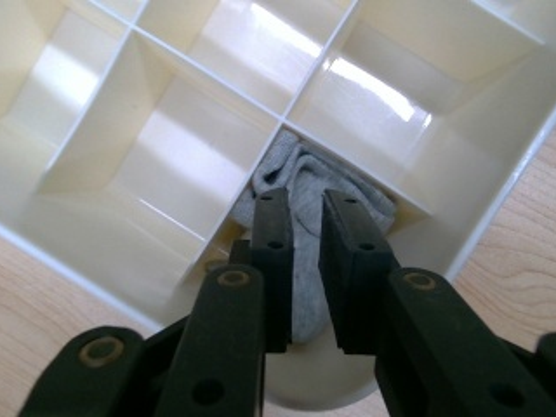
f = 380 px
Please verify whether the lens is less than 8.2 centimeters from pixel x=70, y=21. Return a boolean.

false

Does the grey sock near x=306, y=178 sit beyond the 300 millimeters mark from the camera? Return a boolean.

false

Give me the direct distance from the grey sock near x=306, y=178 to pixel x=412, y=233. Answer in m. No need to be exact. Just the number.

0.04

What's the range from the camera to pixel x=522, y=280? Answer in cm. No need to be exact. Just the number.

17

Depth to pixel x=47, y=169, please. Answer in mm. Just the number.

124

